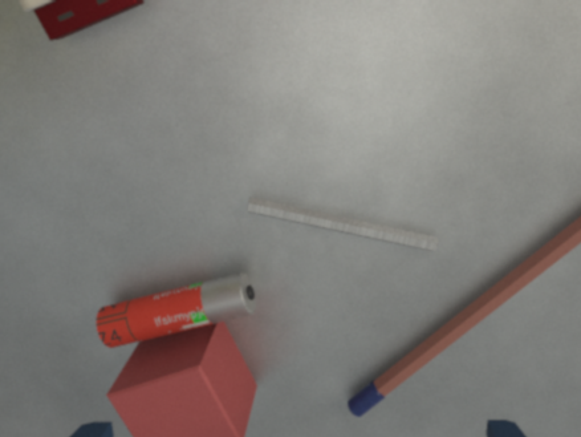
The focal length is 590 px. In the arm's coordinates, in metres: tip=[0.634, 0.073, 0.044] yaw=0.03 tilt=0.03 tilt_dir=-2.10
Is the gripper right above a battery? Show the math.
Battery: at (175, 310)
Spot straight below the gripper: (315, 314)
Gap right in the picture ≈ -0.044 m
Gap up in the picture ≈ 0.008 m
Picture right, in the arm's axes = (cos(yaw), sin(yaw)) = (cos(0.03), sin(0.03)) = (1.000, 0.030)
Picture up, in the arm's axes = (-sin(yaw), cos(yaw)) = (-0.030, 1.000)
Move = gap right × picture right + gap up × picture up = -0.044 × (1.000, 0.030) + 0.008 × (-0.030, 1.000) = (-0.044, 0.007) m
New position = tip + move = (0.634, 0.073) + (-0.044, 0.007) = (0.590, 0.080) m
Distance to move = √((-0.044)² + 0.007²) = 0.045 m
Lined up (within 0.02 m)? 0.045 ≥ 0.02, so no
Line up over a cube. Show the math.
Cube: at (185, 395)
Spot straight below the gripper: (315, 314)
Gap right in the picture ≈ -0.038 m
Gap up in the picture ≈ -0.011 m
Picture right, in the arm's axes = (cos(yaw), sin(yaw)) = (cos(0.03), sin(0.03)) = (1.000, 0.030)
Picture up, in the arm's axes = (-sin(yaw), cos(yaw)) = (-0.030, 1.000)
Move = gap right × picture right + gap up × picture up = -0.038 × (1.000, 0.030) + (-0.011) × (-0.030, 1.000) = (-0.038, -0.012) m
New position = tip + move = (0.634, 0.073) + (-0.038, -0.012) = (0.596, 0.061) m
Distance to move = √((-0.038)² + (-0.012)²) = 0.040 m
Lined up already (within 0.02 m)? 0.040 ≥ 0.02, so no
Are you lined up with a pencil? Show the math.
Pencil: at (506, 288)
Spot straight below the gripper: (315, 314)
Gap right in the picture ≈ 0.064 m
Gap up in the picture ≈ 0.014 m
Picture right, in the arm's axes = (cos(yaw), sin(yaw)) = (cos(0.03), sin(0.03)) = (1.000, 0.030)
Picture up, in the arm's axes = (-sin(yaw), cos(yaw)) = (-0.030, 1.000)
Move = gap right × picture right + gap up × picture up = 0.064 × (1.000, 0.030) + 0.014 × (-0.030, 1.000) = (0.064, 0.016) m
New position = tip + move = (0.634, 0.073) + (0.064, 0.016) = (0.698, 0.089) m
Distance to move = √(0.064² + 0.016²) = 0.066 m
Lined up (within 0.02 m)? 0.066 ≥ 0.02, so no
